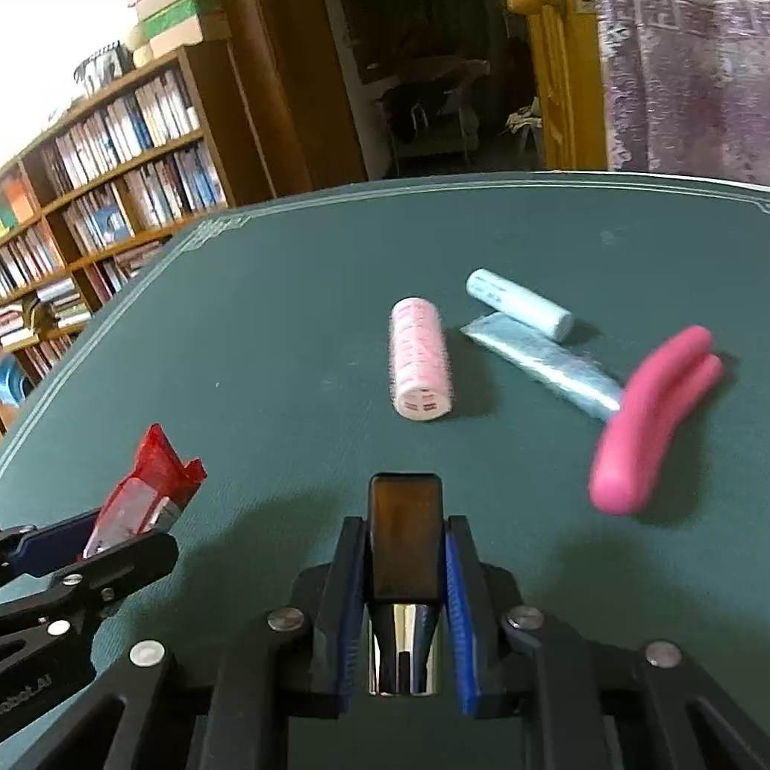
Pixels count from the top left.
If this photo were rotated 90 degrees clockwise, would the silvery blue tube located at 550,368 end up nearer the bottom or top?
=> bottom
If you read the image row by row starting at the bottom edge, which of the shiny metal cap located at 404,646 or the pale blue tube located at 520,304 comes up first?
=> the shiny metal cap
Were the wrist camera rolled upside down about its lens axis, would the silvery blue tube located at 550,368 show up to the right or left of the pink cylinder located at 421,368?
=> left
